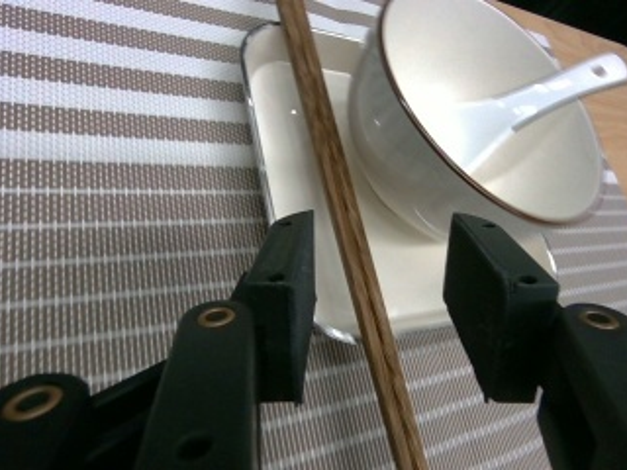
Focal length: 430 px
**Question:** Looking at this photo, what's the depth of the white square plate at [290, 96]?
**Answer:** 204 mm

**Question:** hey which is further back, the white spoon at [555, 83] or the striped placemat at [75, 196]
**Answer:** the white spoon

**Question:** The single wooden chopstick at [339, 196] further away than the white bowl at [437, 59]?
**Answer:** no

